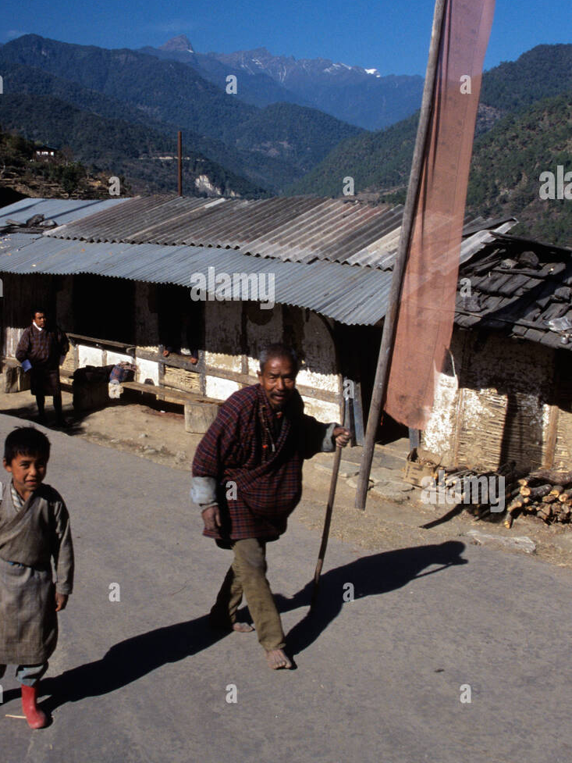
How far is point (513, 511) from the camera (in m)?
7.48
